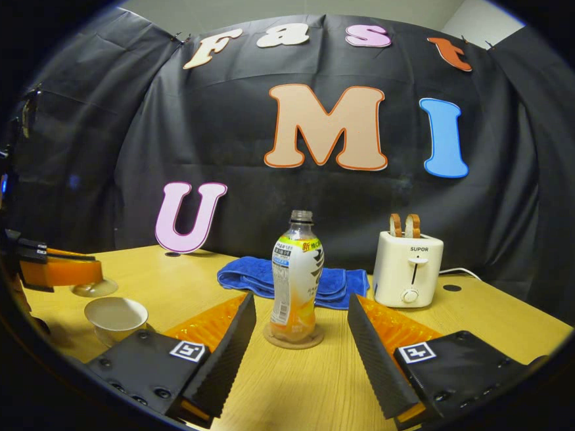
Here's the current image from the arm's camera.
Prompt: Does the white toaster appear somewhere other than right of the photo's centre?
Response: no

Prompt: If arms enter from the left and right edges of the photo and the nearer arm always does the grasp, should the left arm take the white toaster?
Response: no

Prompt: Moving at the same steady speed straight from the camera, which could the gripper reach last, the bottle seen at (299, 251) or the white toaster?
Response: the white toaster

